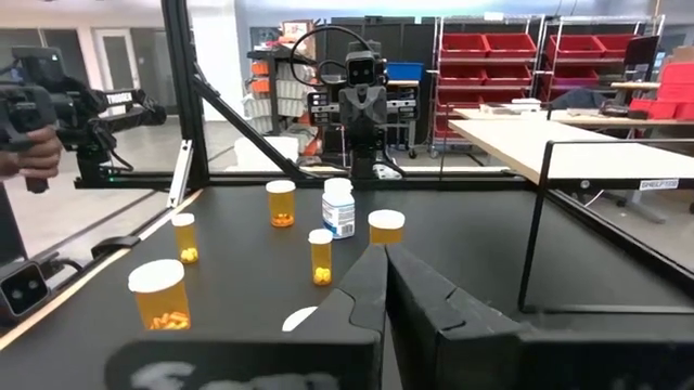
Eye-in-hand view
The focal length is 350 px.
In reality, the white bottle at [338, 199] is 5 cm wide.
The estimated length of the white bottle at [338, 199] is 9 cm.
